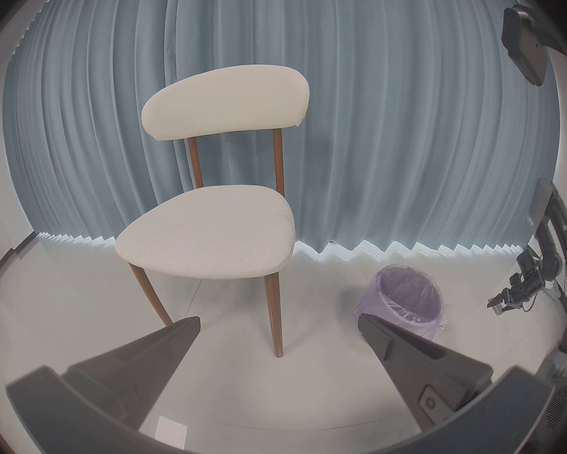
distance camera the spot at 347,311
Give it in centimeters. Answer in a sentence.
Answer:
The distance between the lens and the spot at 347,311 is 62.1 centimeters.
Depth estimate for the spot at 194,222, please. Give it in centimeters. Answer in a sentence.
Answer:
The spot at 194,222 sits 33.7 centimeters from the camera.
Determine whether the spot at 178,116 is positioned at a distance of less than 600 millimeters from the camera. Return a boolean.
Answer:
true
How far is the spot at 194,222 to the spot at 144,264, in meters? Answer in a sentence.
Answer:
The vector from the spot at 194,222 to the spot at 144,264 has a length of 0.134 meters.
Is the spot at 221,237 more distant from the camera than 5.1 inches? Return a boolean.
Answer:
true
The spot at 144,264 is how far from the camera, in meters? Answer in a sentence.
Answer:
From the lens, the spot at 144,264 is about 0.245 meters away.
